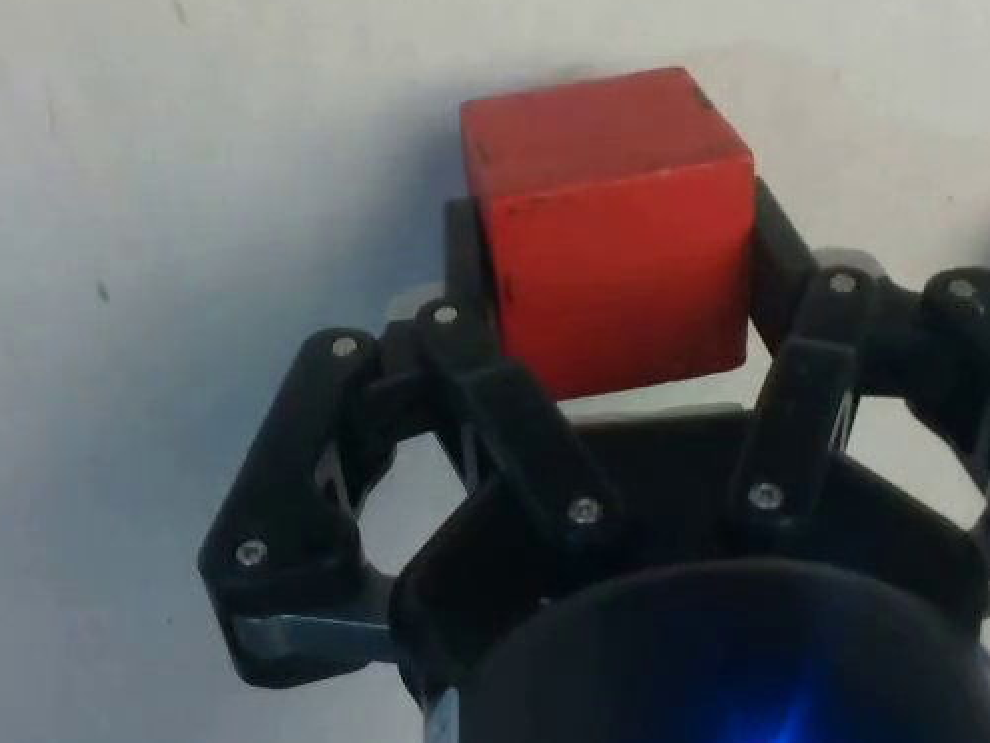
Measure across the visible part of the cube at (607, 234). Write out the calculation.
True span ≈ 4.6 cm
Edges: (490, 254), (756, 210)
Span in the image = sqrt((756 - 490)^2 + (254 - 210)^2) = 270 px
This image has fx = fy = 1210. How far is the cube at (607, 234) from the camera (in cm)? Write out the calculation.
Depth = focal length * true span / span in the image = 1210 * 4.6 / 270 = 20.6 cm
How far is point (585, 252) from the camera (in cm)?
20.9
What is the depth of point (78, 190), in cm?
27.8
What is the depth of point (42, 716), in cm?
36.3
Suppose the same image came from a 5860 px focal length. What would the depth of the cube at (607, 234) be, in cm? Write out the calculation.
Depth = focal length * true span / span in the image = 5860 * 4.6 / 270 = 99.8 cm
